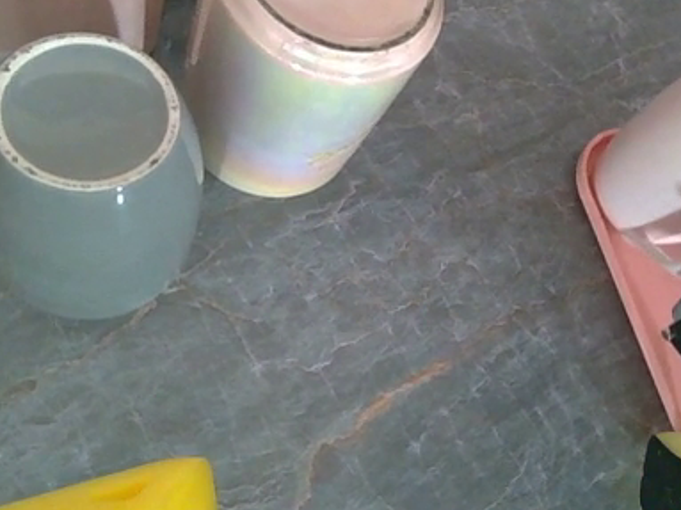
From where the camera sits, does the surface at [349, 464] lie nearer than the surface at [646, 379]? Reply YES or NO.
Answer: YES
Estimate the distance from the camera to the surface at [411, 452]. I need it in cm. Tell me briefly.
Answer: The camera depth at the surface at [411, 452] is 31.5 centimeters.
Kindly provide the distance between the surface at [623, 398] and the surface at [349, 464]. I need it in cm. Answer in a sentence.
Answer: As the crow flies, the surface at [623, 398] to the surface at [349, 464] is 15.2 centimeters.
